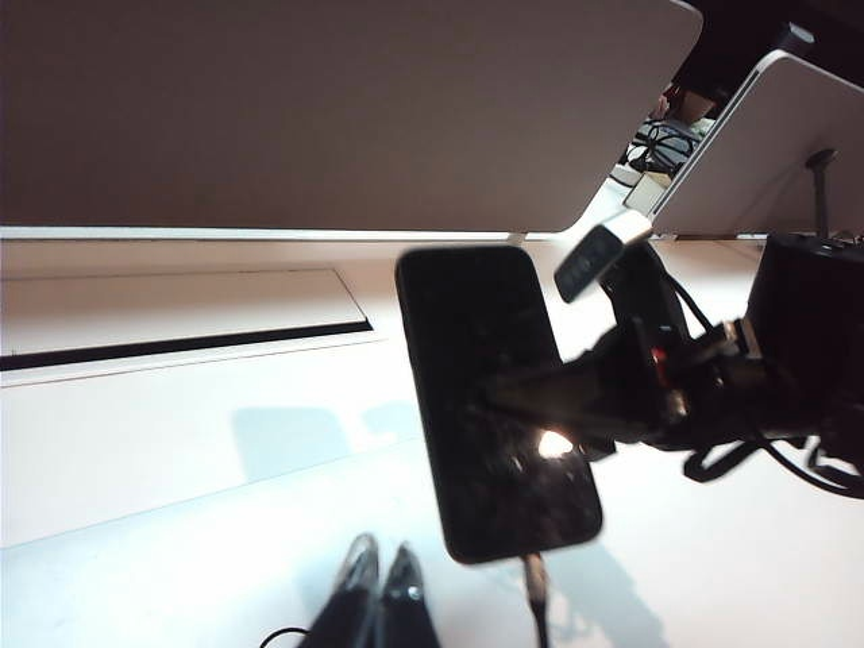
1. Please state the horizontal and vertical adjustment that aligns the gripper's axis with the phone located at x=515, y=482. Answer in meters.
Right by 0.042 meters, down by 0.127 meters
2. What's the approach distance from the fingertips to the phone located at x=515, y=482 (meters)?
0.154 meters
